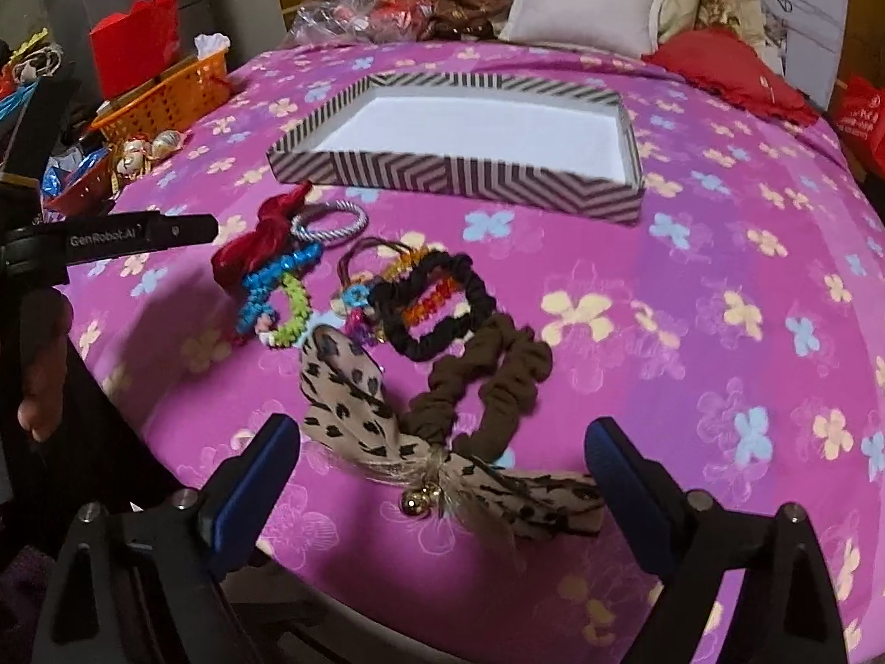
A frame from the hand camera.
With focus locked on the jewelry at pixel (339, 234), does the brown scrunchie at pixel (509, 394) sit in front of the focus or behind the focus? In front of the focus.
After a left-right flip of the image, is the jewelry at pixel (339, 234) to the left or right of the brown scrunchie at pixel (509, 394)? Right.
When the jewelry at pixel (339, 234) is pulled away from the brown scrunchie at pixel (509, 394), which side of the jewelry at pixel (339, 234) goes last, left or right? Right.
